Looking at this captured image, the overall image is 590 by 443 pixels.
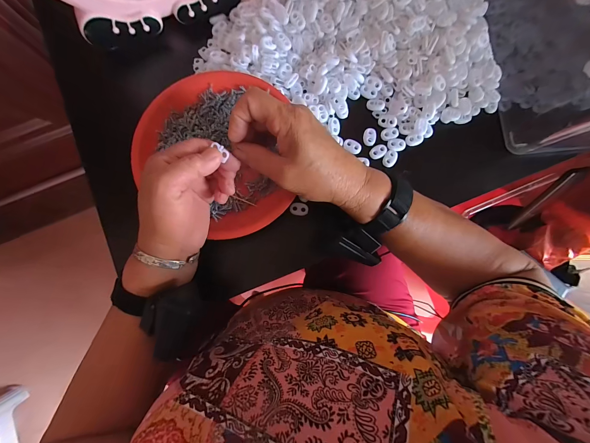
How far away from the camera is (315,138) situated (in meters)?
0.218

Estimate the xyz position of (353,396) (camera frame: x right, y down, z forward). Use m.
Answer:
(0.039, 0.117, 0.178)

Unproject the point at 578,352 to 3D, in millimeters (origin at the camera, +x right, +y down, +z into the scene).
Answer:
(188, 87, 175)

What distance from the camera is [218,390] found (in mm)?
206

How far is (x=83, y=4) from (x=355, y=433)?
1.535 feet

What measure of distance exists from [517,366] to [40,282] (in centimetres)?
213.9

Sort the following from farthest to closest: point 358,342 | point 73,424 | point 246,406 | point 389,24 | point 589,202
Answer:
point 589,202, point 389,24, point 73,424, point 358,342, point 246,406

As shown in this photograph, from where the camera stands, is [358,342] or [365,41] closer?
[358,342]

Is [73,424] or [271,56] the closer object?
[73,424]

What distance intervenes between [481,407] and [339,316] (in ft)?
0.374

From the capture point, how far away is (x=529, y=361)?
181mm

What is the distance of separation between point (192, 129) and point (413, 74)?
0.277 metres

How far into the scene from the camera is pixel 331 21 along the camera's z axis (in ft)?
1.067

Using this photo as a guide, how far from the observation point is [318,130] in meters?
0.222

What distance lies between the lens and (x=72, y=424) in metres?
0.243

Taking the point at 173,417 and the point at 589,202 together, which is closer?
the point at 173,417

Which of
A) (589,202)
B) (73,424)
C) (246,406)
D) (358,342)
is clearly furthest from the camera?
(589,202)

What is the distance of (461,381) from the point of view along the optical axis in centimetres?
21.4

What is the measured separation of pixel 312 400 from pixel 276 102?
224mm

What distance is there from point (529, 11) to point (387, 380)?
43.5 cm

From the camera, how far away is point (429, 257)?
262 millimetres

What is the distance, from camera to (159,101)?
0.306 metres

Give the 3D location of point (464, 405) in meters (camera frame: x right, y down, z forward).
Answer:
(0.109, 0.118, 0.170)
